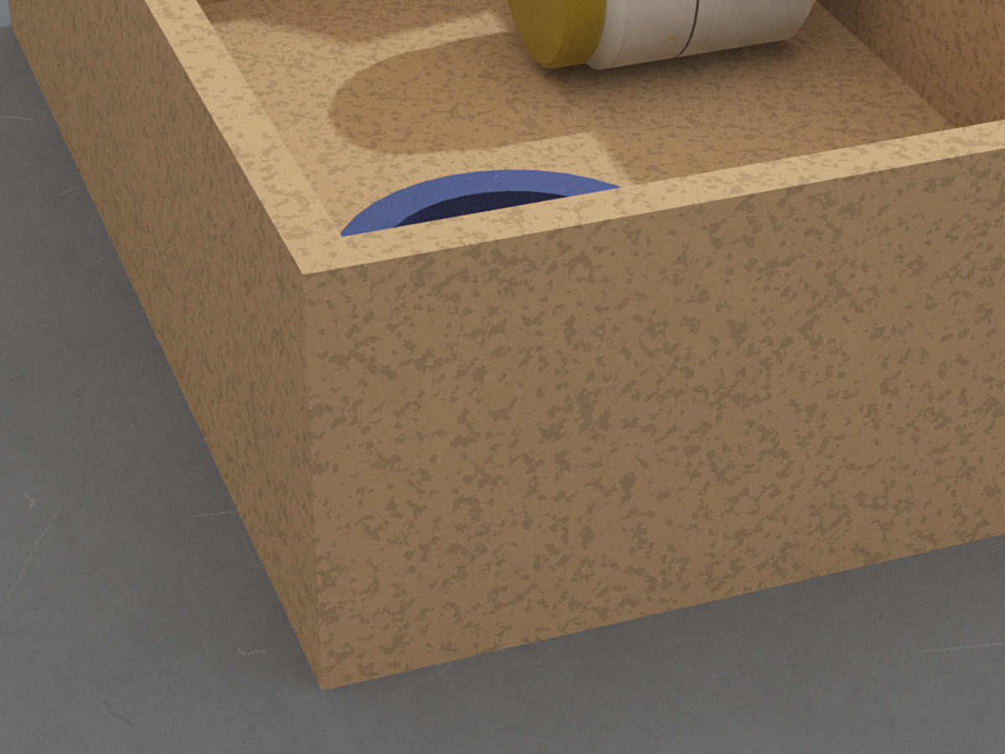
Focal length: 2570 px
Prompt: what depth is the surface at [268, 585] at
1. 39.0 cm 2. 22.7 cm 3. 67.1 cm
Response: 3

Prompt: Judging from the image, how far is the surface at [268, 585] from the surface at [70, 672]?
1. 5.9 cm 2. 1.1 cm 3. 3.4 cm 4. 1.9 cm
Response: 1

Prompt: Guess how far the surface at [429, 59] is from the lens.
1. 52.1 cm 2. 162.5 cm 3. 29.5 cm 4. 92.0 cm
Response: 4

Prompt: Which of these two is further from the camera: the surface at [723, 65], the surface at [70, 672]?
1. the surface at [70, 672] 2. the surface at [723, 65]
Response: 2

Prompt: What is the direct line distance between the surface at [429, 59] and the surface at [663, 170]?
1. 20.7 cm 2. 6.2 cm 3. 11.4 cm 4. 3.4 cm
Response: 3

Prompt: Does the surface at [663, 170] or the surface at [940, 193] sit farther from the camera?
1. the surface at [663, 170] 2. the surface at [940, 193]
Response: 1

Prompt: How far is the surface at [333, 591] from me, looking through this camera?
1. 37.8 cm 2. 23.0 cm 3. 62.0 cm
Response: 3

